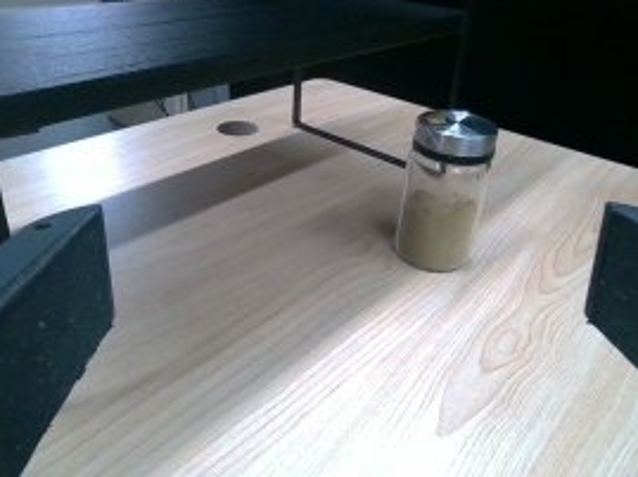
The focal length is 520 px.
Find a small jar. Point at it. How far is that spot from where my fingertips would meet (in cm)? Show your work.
Where the fingertips would meet: pixel (339, 222), depth ≈ 11.2 cm
Small jar: pixel (449, 157), depth ≈ 43.0 cm
Forward = object depth - fingertip depth = 43.0 - 11.2 = 31.8 cm
Right of the fingertips ≈ 12.3 cm
Down from the fingertips ≈ -3.5 cm
Straight-line distance = sqrt(forward^2 + right^2 + down^2) = sqrt(31.8^2 + 12.3^2 + (-3.5)^2) = 34.3 cm
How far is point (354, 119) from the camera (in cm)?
83.2
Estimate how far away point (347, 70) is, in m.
1.55
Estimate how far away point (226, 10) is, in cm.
49.9
